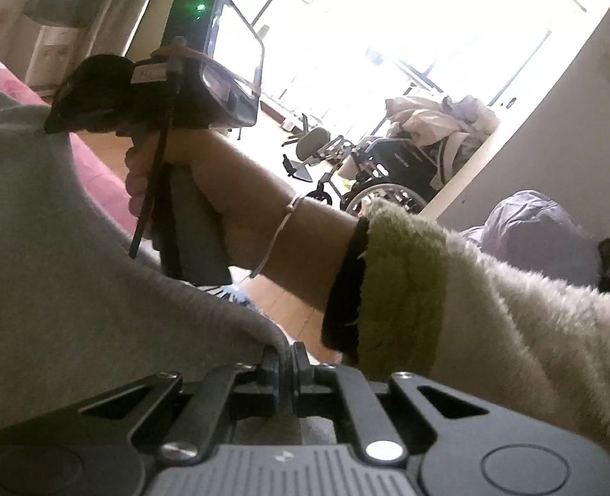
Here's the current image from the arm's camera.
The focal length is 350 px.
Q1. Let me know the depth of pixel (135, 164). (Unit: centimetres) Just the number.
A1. 20.2

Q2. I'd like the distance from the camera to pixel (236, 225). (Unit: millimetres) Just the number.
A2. 212

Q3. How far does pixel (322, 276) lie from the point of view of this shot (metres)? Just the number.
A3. 0.208

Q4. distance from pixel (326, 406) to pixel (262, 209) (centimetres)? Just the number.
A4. 13.8

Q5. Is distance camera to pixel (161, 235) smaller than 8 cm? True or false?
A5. false

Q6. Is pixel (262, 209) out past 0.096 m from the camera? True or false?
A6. true

